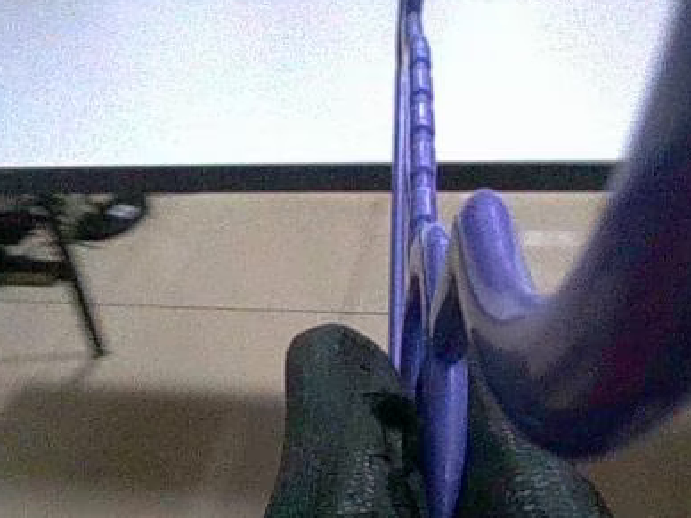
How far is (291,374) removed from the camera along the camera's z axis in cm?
8.1

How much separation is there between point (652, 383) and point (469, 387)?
1.9 centimetres

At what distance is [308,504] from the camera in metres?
0.061

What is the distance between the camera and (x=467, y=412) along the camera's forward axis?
0.238 ft

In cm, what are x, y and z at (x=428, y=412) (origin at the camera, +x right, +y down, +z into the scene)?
(0.9, 1.6, 7.4)

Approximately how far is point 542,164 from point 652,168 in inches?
9.63

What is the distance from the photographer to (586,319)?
64 millimetres

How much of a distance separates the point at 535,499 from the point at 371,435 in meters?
0.016

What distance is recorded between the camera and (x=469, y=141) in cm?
31.9

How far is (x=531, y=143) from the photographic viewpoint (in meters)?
0.310

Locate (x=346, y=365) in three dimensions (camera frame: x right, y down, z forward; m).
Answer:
(0.000, 0.012, 0.078)

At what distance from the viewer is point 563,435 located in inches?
2.40

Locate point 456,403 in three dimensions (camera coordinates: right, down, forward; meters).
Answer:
(0.011, 0.015, 0.073)

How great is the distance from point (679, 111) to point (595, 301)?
0.018 meters

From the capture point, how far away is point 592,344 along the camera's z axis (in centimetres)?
6.3

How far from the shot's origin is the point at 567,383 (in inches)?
2.46
